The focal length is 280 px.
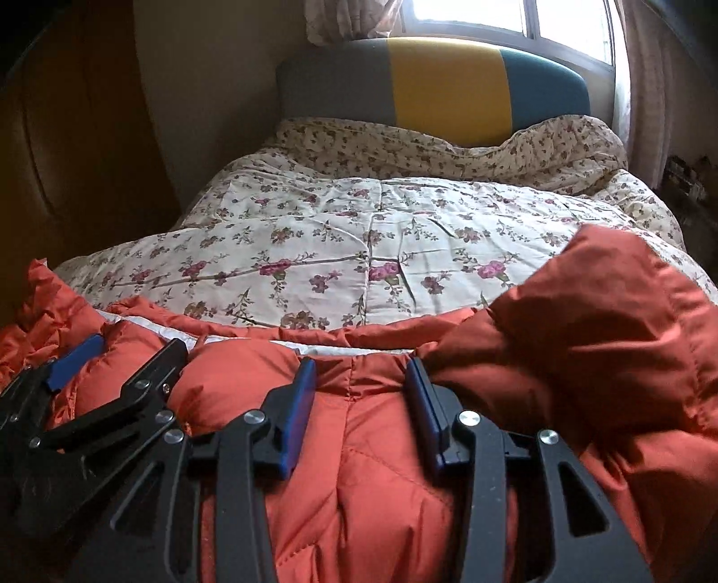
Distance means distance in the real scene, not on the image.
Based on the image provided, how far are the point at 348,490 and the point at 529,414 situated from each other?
65 millimetres

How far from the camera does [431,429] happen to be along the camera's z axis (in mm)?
74

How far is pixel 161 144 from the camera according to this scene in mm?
1117

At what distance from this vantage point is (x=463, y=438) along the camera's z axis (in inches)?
2.64

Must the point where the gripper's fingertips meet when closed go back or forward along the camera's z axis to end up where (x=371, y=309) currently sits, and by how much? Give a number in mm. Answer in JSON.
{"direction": "forward", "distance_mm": 78}

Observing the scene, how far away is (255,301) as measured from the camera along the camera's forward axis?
223mm

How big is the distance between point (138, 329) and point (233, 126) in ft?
4.458

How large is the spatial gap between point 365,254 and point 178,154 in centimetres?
160.0

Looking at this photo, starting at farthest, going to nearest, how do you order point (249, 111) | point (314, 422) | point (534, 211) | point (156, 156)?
point (156, 156) > point (249, 111) > point (534, 211) > point (314, 422)

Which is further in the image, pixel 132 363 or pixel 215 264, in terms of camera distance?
pixel 215 264

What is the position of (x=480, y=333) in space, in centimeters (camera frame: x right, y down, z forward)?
(4.9, 1.3, 10.4)

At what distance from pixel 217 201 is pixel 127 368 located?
0.478 m

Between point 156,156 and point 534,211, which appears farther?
point 156,156

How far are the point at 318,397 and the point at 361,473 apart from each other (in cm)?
4.3

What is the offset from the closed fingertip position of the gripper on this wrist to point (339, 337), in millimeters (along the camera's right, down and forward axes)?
(-11, -17, 19)

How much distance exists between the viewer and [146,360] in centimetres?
11.5

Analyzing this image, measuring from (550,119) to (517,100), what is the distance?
0.134m

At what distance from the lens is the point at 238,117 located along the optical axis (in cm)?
102.1

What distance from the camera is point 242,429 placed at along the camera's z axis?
0.216 feet

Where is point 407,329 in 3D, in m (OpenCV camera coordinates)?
(0.025, 0.015, 0.143)

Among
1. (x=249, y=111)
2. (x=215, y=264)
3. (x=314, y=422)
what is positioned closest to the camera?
(x=314, y=422)

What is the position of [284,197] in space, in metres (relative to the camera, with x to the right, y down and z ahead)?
(-0.149, -0.210, 0.518)

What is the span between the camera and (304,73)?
0.659 metres

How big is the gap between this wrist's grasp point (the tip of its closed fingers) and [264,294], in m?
0.135

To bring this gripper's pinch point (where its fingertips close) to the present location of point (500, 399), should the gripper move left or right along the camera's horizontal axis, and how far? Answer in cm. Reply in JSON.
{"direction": "right", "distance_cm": 4.9}

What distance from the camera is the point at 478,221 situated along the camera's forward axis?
274 mm

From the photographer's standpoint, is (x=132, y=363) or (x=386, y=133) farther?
(x=386, y=133)
